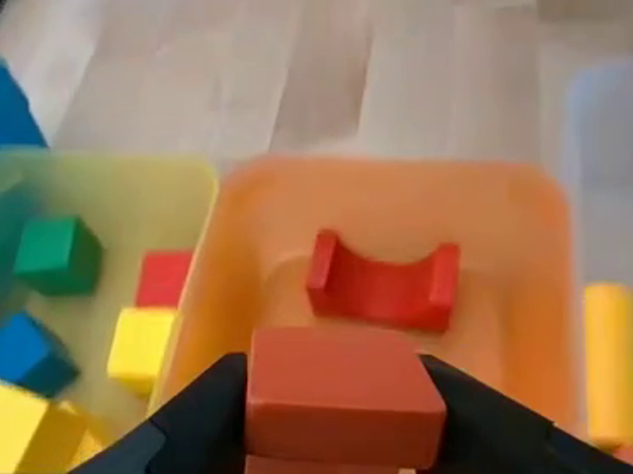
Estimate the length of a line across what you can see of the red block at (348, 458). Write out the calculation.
Real span ≈ 2.9 cm
Endpoints: (247, 454), (434, 463)
Apparent span = √((434 - 247)² + (463 - 454)²) = 187 px
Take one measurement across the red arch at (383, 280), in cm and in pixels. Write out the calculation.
Real span ≈ 6.0 cm
Endpoints: (310, 272), (454, 289)
Apparent span = √((454 - 310)² + (289 - 272)²) = 145 px
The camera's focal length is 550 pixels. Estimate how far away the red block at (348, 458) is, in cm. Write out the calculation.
Depth = focal length · real span / apparent span = 550 · 2.9 / 187 = 8.5 cm
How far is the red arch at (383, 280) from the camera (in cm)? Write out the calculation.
Depth = focal length · real span / apparent span = 550 · 6.0 / 145 = 22.8 cm
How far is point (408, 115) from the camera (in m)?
0.30
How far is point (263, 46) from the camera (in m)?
0.35
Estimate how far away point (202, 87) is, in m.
0.35
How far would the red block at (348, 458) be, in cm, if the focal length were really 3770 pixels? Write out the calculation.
Depth = focal length · real span / apparent span = 3770 · 2.9 / 187 = 58.5 cm
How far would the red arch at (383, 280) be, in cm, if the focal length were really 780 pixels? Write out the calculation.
Depth = focal length · real span / apparent span = 780 · 6.0 / 145 = 32.3 cm
